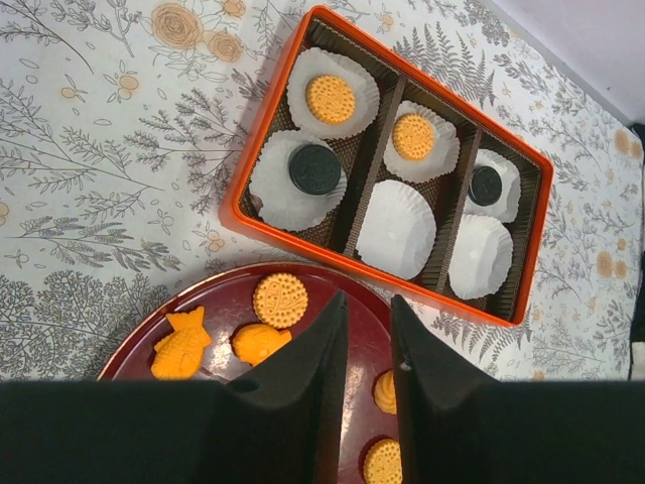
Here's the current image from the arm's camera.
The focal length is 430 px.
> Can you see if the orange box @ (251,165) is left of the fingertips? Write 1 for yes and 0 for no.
1
